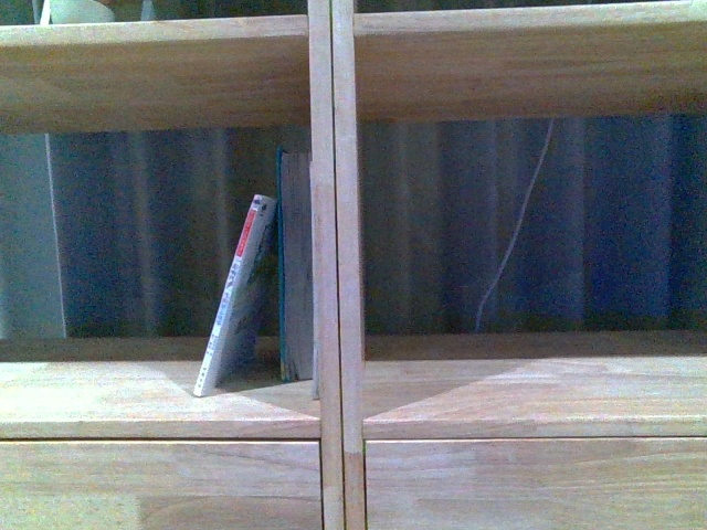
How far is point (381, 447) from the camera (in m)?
0.389
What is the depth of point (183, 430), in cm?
38.0
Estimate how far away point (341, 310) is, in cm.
37.5
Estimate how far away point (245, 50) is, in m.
0.381
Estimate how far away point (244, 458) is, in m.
0.389
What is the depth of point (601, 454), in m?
0.344
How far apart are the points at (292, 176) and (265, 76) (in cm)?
10.3
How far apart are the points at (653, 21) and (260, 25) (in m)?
0.315
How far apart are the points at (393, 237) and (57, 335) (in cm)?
63.9
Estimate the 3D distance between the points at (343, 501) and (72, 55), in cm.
46.8
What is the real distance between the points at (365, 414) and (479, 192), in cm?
58.0
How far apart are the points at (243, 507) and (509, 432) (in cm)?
24.7
